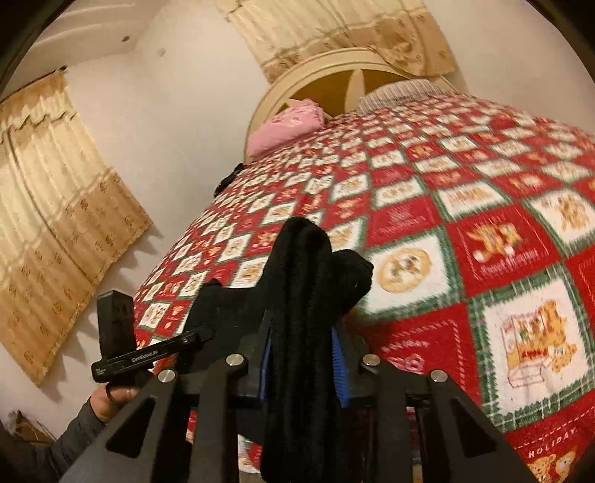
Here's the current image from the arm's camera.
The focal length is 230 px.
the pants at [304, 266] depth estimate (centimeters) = 13.8
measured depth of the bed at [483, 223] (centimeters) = 16.0
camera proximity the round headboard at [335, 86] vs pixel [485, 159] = pixel [485, 159]
